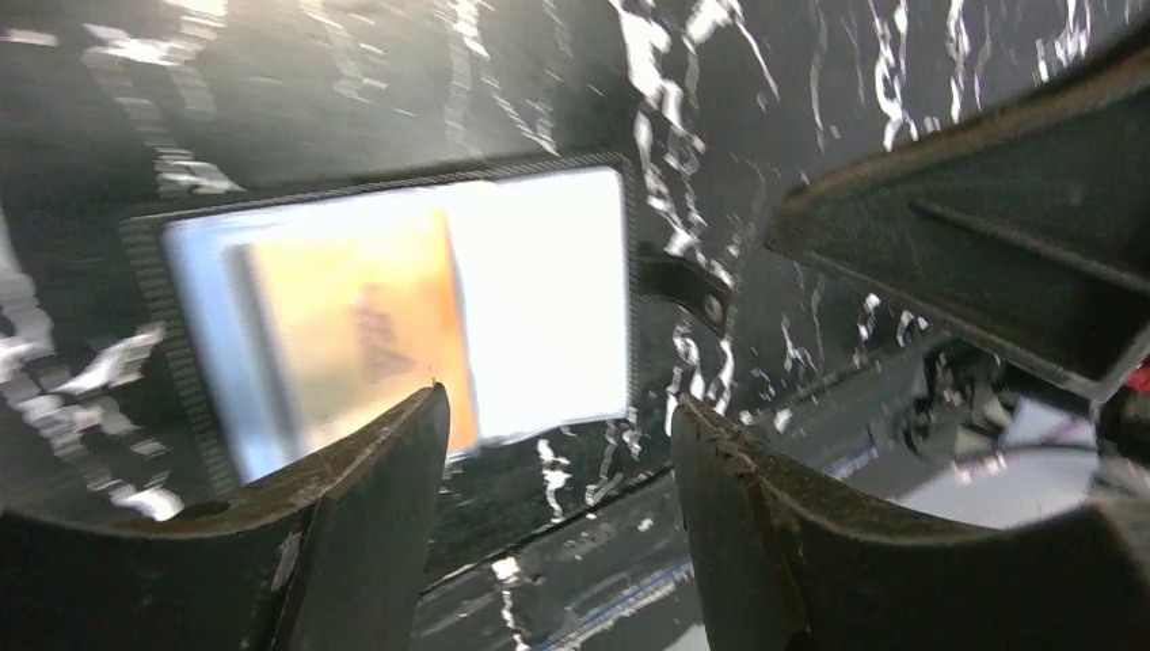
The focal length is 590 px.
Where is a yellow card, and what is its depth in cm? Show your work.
Position in the image: (357, 297)
Opposite edges: (275, 358), (463, 325)
Apparent size = sqrt((463 - 275)**2 + (358 - 325)**2) = 191 px
Actual size ~ 5.9 cm
Distance from the camera = focal length * actual size / apparent size = 590 * 5.9 / 191 = 18.2 cm
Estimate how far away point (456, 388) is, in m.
0.204
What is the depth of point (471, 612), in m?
0.257
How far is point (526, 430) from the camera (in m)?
0.231
